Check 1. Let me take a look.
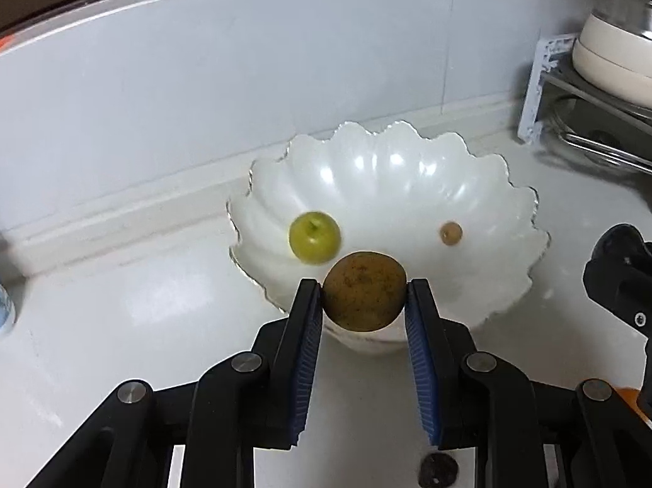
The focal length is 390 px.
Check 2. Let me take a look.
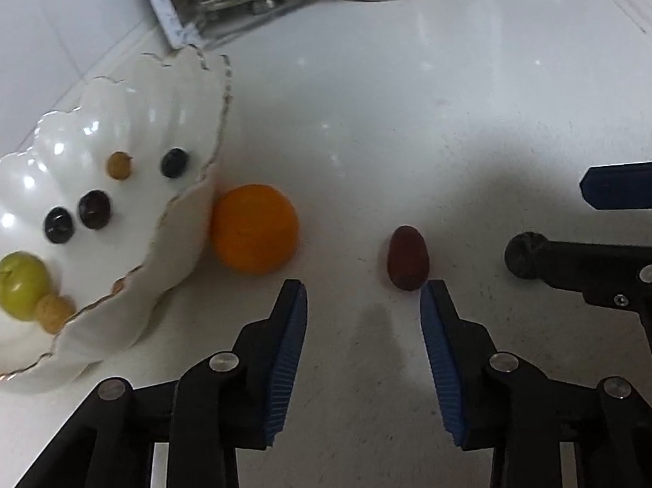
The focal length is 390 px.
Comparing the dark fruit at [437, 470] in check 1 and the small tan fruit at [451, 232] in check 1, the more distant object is the small tan fruit.
